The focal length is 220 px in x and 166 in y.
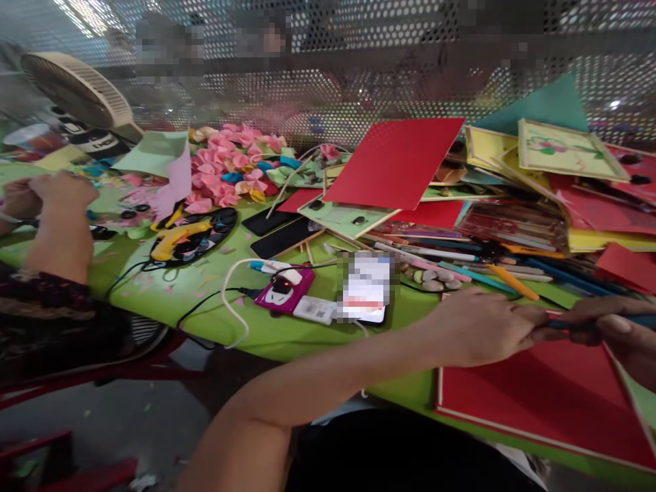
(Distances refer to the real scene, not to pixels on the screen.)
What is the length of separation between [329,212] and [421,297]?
10.18 inches

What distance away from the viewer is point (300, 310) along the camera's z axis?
1.043ft

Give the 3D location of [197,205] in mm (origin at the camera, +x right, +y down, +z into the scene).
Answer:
(-313, -132, 563)

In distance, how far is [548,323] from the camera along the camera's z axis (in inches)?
7.06

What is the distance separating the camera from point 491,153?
0.323 metres

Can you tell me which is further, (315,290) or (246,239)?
(246,239)

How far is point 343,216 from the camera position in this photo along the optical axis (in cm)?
39.2

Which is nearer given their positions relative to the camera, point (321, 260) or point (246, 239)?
point (321, 260)

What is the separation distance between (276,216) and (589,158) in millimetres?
570

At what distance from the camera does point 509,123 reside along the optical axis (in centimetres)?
38.7

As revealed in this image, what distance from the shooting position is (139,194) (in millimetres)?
688

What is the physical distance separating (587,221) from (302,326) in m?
0.443

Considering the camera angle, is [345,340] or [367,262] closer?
[345,340]

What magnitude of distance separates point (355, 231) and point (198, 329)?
0.318 meters

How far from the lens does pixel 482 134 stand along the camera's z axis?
0.356m

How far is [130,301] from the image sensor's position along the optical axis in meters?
0.418

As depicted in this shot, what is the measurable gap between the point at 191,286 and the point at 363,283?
30.7cm

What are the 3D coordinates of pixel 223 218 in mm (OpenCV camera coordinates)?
(-244, -88, 540)

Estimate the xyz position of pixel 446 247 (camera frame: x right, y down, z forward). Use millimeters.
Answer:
(207, 3, 355)

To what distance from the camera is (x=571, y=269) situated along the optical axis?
11.79 inches

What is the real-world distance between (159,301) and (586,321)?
56.5 cm
